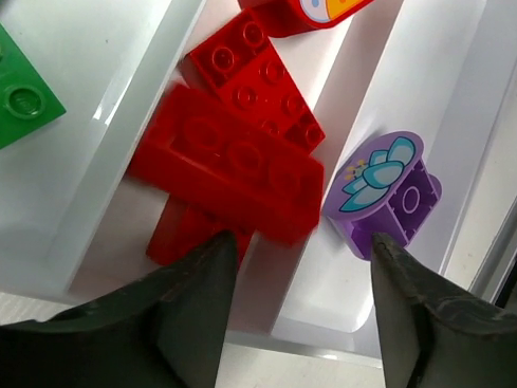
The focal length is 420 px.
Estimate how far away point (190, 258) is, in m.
0.113
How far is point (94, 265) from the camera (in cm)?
15.1
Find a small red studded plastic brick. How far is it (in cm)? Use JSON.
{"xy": [183, 227], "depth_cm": 15.1}
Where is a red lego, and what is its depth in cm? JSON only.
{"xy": [214, 159], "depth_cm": 14.1}
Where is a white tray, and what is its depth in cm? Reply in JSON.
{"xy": [98, 11], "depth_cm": 13.8}
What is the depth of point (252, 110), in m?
0.159
